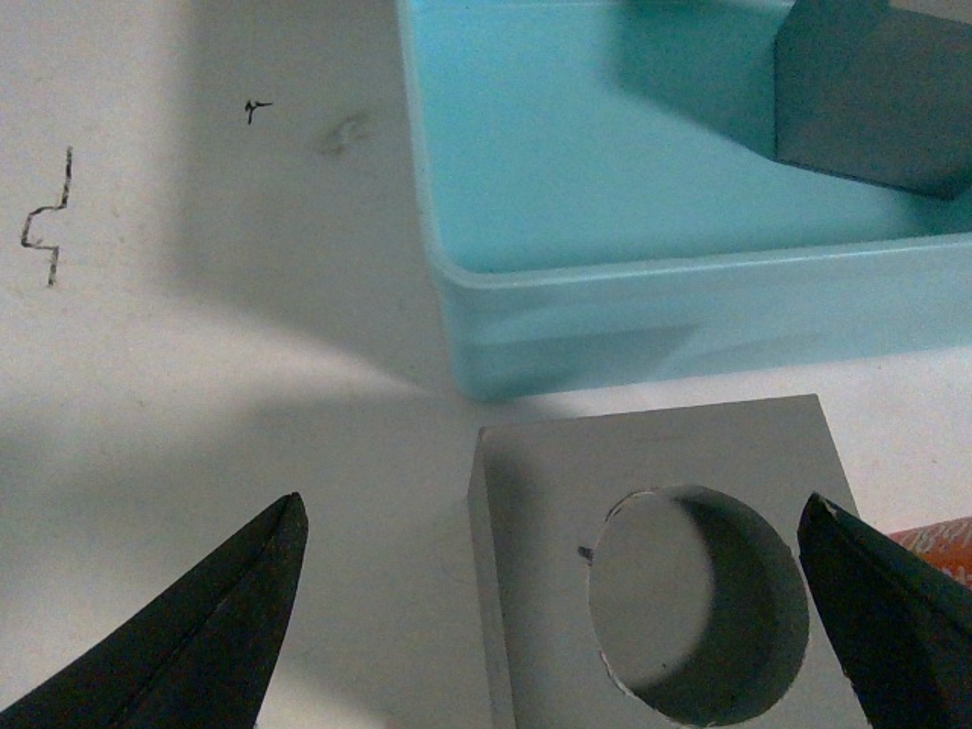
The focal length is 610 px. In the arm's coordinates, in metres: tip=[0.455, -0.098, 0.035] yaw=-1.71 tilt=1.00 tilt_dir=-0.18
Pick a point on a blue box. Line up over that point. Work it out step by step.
Blue box: pixel (618, 234)
Spot straight below the gripper: (508, 547)
Error right in the image ~ 0.058 m
Error up in the image ~ 0.150 m
Image right, in the arm's axes = (cos(yaw), sin(yaw)) = (cos(-1.71), sin(-1.71)) = (-0.139, -0.990)
Image up, in the arm's axes = (-sin(yaw), cos(yaw)) = (0.990, -0.139)
Move = error right * image right + error up * image up = 0.058 * (-0.139, -0.990) + 0.150 * (0.990, -0.139) = (0.140, -0.078) m
Goal = tip + move = (0.455, -0.098) + (0.140, -0.078) = (0.595, -0.176) m
Length of the move = sqrt(0.140**2 + (-0.078)**2) = 0.160 m
Already lined up (within 0.02 m)? 0.160 >= 0.02, so no
